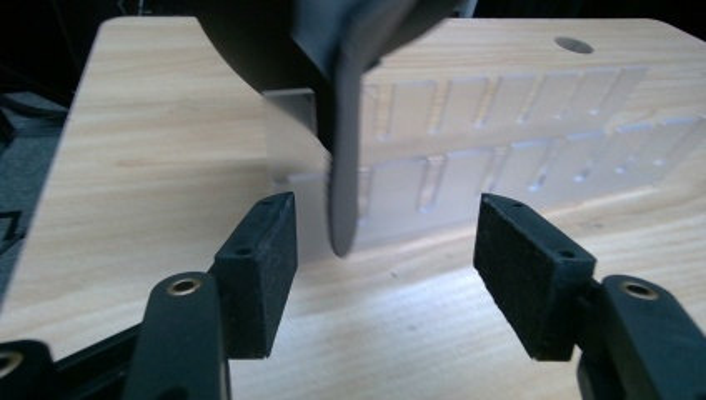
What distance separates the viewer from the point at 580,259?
0.243 ft

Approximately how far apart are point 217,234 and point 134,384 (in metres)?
0.24

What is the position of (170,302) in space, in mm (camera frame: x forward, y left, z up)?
(66, 33, -19)

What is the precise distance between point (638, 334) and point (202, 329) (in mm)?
71

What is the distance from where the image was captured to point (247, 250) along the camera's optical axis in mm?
78

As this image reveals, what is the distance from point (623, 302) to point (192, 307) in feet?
0.25

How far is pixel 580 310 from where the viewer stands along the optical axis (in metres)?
0.07

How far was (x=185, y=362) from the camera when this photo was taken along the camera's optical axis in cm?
5.3

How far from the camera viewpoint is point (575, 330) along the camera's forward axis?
0.253 ft

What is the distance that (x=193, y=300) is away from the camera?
0.07m

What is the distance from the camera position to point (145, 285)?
0.23m

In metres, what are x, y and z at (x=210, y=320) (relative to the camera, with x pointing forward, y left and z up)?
(0.061, 0.024, -0.020)

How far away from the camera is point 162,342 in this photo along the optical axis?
57 millimetres
